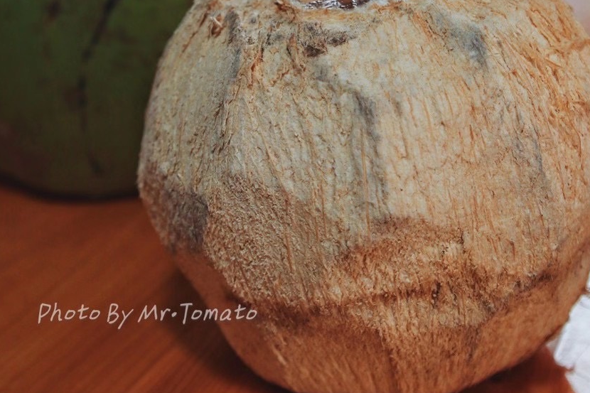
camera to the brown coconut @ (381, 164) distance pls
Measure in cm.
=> 51.9 centimetres
